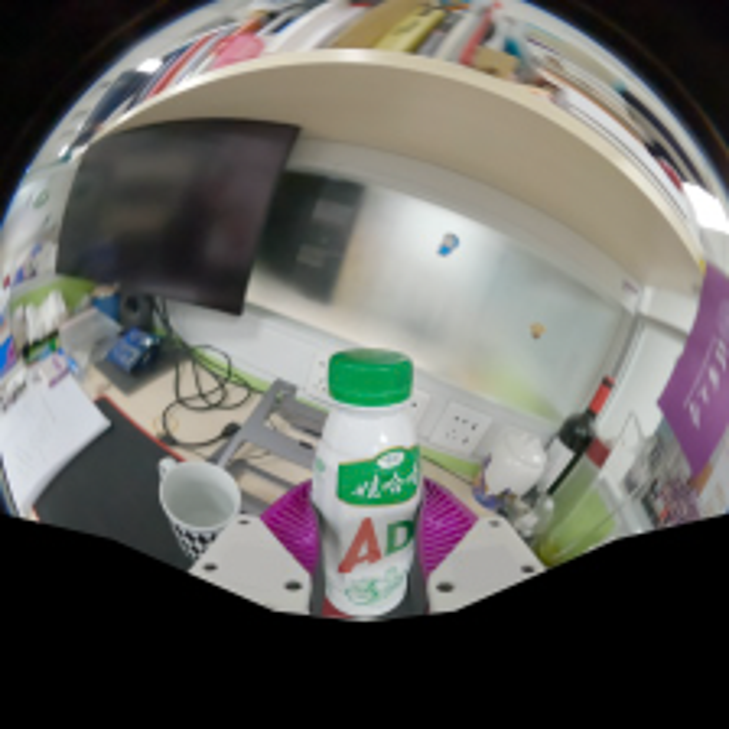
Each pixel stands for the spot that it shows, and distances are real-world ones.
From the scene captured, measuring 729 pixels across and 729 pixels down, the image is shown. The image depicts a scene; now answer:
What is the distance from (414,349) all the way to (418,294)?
9.5 cm

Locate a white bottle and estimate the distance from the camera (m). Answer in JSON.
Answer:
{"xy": [369, 506], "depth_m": 0.098}

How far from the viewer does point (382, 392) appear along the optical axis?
98 mm

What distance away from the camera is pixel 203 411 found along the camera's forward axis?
1.365 ft

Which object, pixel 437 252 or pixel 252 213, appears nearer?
pixel 252 213

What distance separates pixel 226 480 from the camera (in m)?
0.228

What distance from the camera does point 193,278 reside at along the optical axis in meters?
0.392

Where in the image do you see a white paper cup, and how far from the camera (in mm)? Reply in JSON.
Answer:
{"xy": [200, 499], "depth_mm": 236}

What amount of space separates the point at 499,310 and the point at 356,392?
15.85 inches

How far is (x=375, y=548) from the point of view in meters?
0.100

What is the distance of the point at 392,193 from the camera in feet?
1.284

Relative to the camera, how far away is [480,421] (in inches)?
17.50

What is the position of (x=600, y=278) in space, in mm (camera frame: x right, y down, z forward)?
(397, -143, 337)

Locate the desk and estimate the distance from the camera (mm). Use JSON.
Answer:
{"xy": [131, 408], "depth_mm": 343}

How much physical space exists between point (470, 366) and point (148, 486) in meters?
0.524

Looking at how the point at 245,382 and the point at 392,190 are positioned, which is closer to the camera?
the point at 392,190

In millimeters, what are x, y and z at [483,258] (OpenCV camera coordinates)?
(183, -163, 399)

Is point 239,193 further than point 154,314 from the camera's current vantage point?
No

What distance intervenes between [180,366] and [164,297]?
0.520 ft

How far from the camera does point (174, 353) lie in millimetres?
498

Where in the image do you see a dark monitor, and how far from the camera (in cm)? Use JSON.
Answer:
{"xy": [203, 206], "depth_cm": 34.1}
